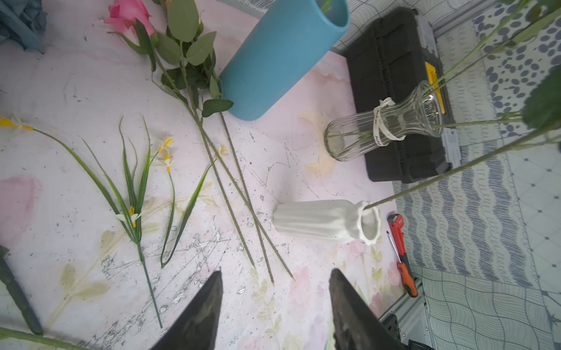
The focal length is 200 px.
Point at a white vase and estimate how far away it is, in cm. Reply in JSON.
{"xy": [336, 220], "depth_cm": 25.6}
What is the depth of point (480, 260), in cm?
55.2
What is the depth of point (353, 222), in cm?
23.8
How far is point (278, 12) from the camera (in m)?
0.21
